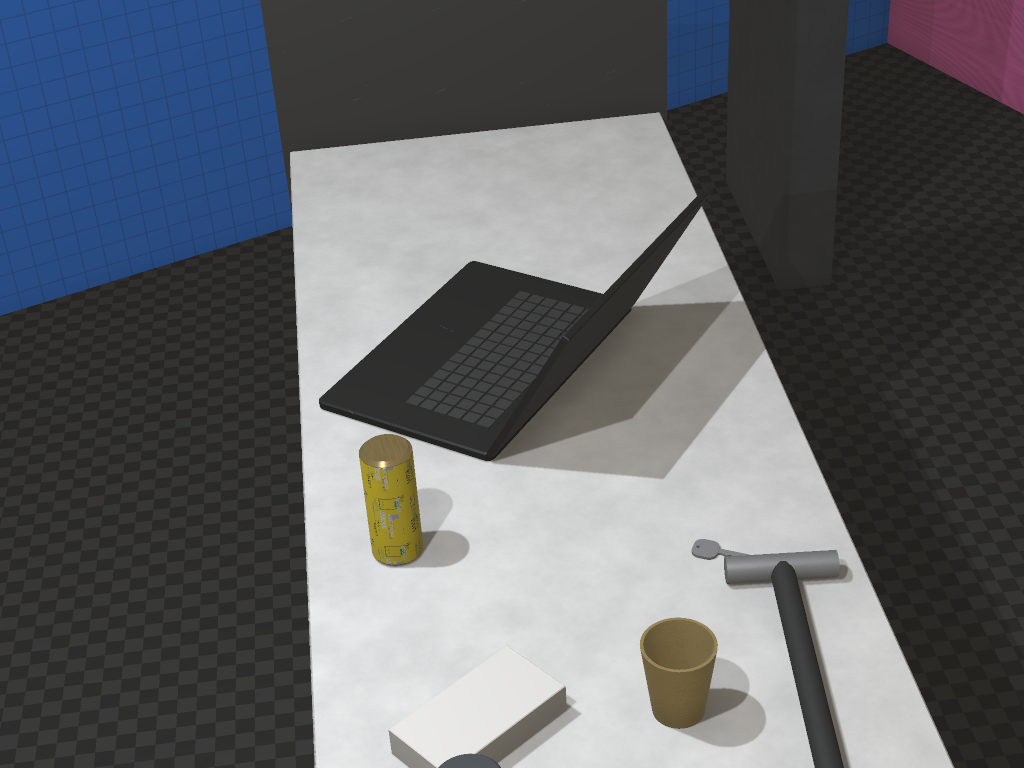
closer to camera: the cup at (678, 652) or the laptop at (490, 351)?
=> the cup
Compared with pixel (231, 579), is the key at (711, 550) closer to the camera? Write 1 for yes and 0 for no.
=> 1
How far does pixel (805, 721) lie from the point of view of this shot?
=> 1.50 metres
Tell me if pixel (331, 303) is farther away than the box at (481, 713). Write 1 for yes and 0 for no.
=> 1
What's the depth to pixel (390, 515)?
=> 1.69 metres
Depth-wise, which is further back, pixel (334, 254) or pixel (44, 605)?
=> pixel (44, 605)
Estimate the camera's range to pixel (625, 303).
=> 1.97 metres
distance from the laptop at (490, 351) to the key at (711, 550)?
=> 0.43 metres
